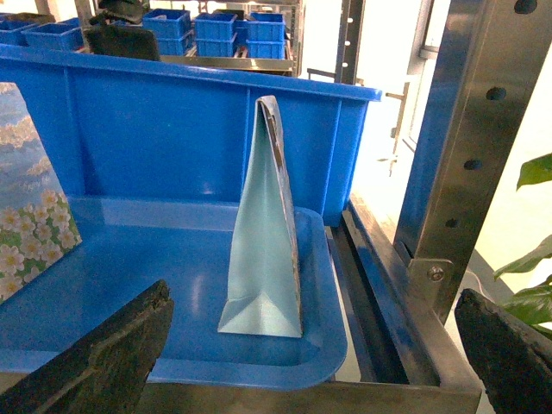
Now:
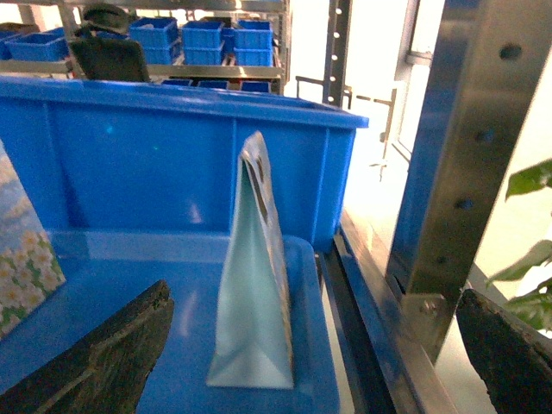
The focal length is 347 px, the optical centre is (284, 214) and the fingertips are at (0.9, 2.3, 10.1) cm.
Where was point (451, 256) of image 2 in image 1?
[459, 220]
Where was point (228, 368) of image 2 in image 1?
[239, 316]
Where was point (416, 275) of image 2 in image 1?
[424, 240]
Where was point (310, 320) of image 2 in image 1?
[318, 279]
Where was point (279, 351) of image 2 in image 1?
[289, 300]
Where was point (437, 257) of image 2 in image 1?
[445, 221]
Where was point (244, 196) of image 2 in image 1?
[259, 143]
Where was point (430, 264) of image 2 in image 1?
[438, 230]
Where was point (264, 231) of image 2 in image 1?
[278, 179]
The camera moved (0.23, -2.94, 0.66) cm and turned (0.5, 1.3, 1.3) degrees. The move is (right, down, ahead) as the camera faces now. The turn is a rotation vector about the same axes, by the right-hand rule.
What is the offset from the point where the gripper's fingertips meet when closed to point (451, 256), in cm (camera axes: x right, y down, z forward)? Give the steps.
Same point in image 1: (459, 220)
Lens distortion: small
Corrected for the turn = (459, 220) rotated by (-0.5, -1.3, -1.3) degrees = (449, 219)
Shift in y = 219 - 256 = -37 px
Pixels from centre = 219 - 214 = 5 px
Depth = (focal length · move down - pixels from centre · move ahead) / shift = (347 · (-2.94) - 5 · 0.66) / (-37) = (-1020.18 - 3.3) / (-37) = -1023.48 / (-37) = 27.7 cm
Right of the camera = (x - centre x) · depth / focal length = (451 - 284) · 27.7 / 347 = 13.3 cm
Down from the camera = (y - centre y) · depth / focal length = (256 - 214) · 27.7 / 347 = 3.4 cm
From the fingertips = (right, down, depth) - fingertips = (13.3, 3.4, 27.7) - (0.9, 2.3, 10.1) = (12.4, 1.1, 17.6) cm
Would closing now pinch that exact spot? no
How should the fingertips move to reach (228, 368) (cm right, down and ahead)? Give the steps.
Same point in image 1: (239, 316)
Lens distortion: small
Corrected for the turn = (239, 316) rotated by (-0.5, -1.3, -1.3) degrees = (233, 321)
Shift in y = 321 - 368 = -47 px
Pixels from centre = 321 - 214 = 107 px
Depth = (focal length · move down - pixels from centre · move ahead) / shift = (347 · (-2.94) - 107 · 0.66) / (-47) = (-1020.18 - 70.62) / (-47) = -1090.8 / (-47) = 23.2 cm
Right of the camera = (x - centre x) · depth / focal length = (228 - 284) · 23.2 / 347 = -3.7 cm
Down from the camera = (y - centre y) · depth / focal length = (368 - 214) · 23.2 / 347 = 10.3 cm
From the fingertips = (right, down, depth) - fingertips = (-3.7, 10.3, 23.2) - (0.9, 2.3, 10.1) = (-4.6, 8.0, 13.1) cm
Would closing now pinch that exact spot? no
